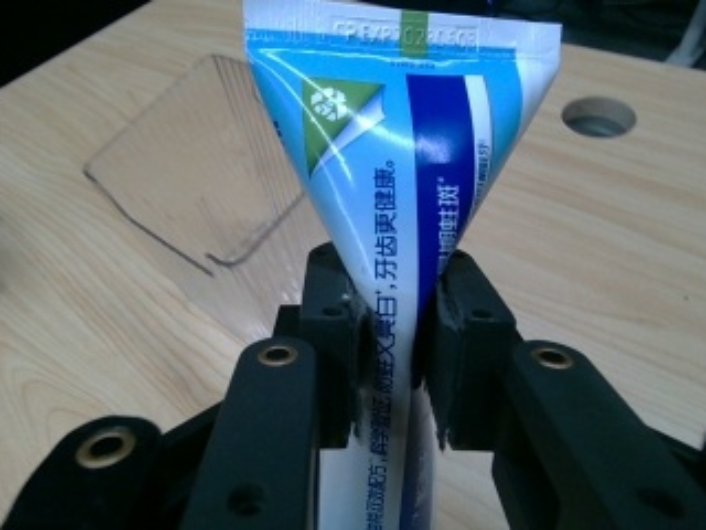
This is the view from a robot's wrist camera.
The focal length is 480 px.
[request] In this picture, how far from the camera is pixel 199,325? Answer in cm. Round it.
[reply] It's about 28 centimetres away.
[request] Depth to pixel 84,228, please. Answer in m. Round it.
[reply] Pixel 84,228 sits about 0.35 metres away.
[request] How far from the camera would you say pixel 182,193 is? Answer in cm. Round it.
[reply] Looks like 26 centimetres.
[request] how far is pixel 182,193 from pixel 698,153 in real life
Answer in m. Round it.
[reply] Roughly 0.32 metres.
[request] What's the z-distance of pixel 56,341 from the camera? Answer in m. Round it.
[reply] Maybe 0.29 metres.
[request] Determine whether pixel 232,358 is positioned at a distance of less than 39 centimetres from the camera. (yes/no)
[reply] Yes.
